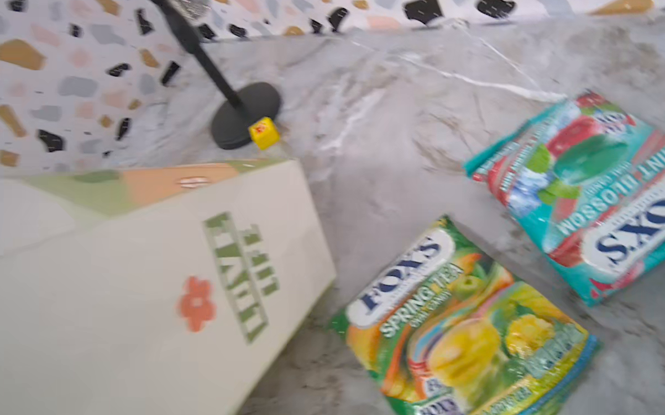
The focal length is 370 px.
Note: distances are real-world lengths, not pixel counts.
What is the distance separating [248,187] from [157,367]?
11.7 centimetres

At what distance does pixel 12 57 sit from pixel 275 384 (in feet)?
2.204

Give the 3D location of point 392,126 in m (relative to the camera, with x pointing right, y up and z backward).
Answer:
(0.071, 0.086, -0.426)

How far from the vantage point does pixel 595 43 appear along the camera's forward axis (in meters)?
0.363

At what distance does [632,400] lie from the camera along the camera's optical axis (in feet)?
0.656

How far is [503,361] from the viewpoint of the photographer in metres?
0.225

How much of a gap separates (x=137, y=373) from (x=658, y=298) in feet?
0.990

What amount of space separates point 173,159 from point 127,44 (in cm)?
31.8

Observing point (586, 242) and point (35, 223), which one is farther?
point (586, 242)

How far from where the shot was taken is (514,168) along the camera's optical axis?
28.6 cm

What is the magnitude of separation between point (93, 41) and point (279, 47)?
0.347m

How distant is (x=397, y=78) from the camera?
1.545 feet

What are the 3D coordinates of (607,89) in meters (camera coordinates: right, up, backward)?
(0.256, 0.103, -0.328)

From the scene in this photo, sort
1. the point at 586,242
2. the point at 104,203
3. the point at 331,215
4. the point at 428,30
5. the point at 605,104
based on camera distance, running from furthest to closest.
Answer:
the point at 428,30 → the point at 331,215 → the point at 605,104 → the point at 586,242 → the point at 104,203

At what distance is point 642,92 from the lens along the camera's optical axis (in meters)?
0.309

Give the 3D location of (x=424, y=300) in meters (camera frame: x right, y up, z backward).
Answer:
(0.067, -0.063, -0.257)

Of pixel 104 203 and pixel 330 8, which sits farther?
pixel 330 8

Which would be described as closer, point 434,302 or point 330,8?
point 434,302

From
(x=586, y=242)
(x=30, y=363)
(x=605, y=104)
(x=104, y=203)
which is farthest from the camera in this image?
(x=605, y=104)

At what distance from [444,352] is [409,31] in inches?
17.65

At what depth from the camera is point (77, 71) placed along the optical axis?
71.9cm

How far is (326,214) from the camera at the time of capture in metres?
0.394

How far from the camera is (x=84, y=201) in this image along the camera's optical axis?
0.549 ft
